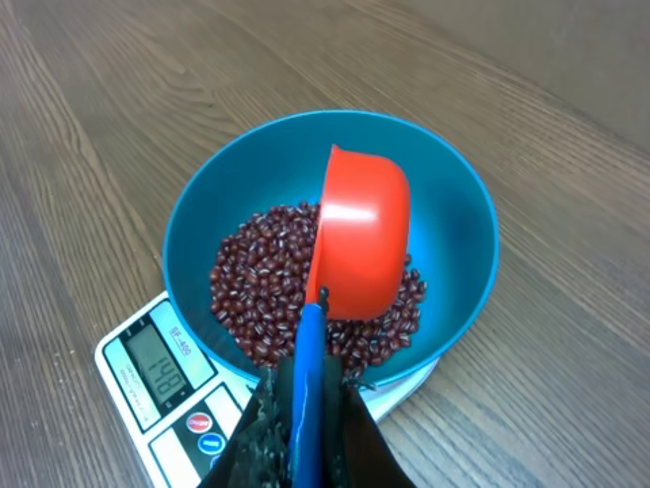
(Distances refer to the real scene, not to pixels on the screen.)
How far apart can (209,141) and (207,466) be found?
27.9 centimetres

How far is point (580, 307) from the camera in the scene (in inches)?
11.73

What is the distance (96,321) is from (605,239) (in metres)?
0.379

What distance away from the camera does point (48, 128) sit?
0.438 m

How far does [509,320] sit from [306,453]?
262 millimetres

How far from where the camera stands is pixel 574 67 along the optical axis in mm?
379

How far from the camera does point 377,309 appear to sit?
0.152 m

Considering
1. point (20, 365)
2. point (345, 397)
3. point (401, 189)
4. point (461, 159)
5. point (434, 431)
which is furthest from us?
point (20, 365)

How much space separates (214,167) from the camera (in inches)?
10.04

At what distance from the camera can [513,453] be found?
25.3 centimetres

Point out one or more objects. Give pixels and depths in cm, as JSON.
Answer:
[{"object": "white scale", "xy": [156, 374], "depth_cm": 27.4}, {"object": "red scoop", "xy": [362, 237], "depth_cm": 14.0}, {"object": "blue bowl", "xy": [466, 231], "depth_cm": 23.7}]

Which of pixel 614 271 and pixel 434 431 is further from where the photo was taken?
pixel 614 271

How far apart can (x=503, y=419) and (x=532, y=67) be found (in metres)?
0.323

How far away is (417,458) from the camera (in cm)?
25.5

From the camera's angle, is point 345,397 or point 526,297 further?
point 526,297

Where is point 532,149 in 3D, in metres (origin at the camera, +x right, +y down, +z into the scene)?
(0.178, -0.081, 0.377)

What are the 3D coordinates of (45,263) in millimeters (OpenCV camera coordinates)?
(-224, 16, 348)

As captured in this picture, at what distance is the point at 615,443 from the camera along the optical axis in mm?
252
